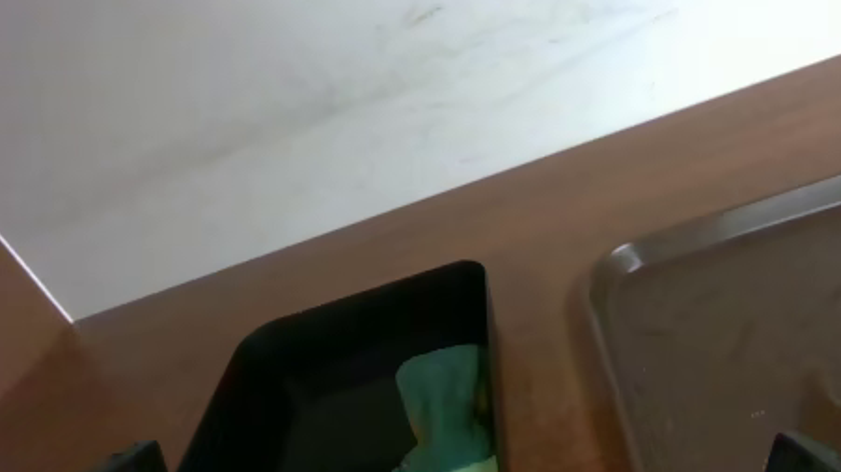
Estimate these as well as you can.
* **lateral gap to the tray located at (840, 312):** Right: 19.3 cm.
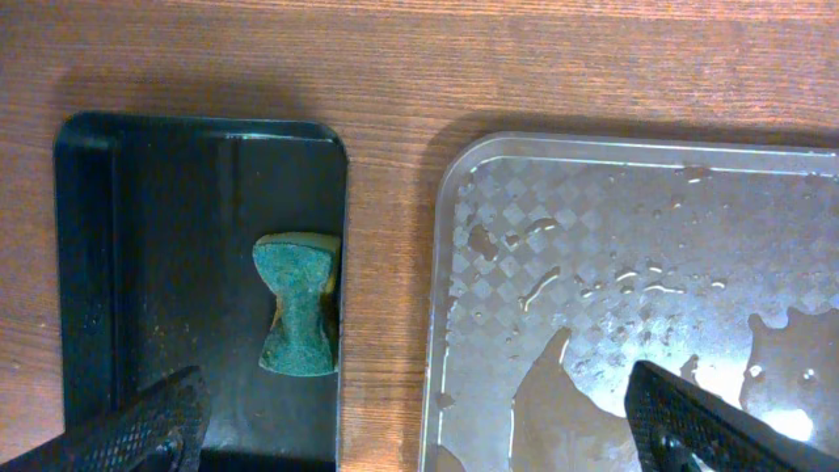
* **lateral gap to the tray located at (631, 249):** Right: 14.4 cm.
